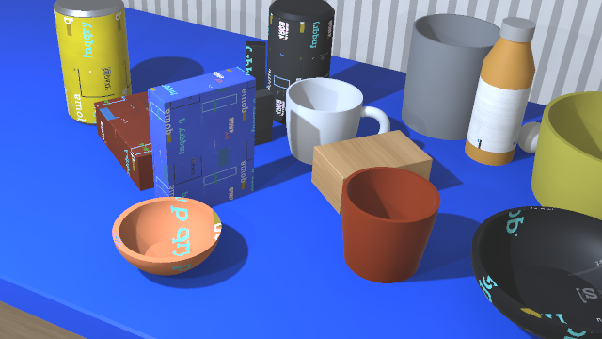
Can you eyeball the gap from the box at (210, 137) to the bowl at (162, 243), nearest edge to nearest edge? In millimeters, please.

6

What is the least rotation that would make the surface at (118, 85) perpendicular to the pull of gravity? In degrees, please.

90

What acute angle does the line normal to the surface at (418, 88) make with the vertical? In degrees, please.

89

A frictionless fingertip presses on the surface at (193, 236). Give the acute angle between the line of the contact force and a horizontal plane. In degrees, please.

44

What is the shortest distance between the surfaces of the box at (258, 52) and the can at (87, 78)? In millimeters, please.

130

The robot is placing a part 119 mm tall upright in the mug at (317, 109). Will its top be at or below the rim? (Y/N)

N.

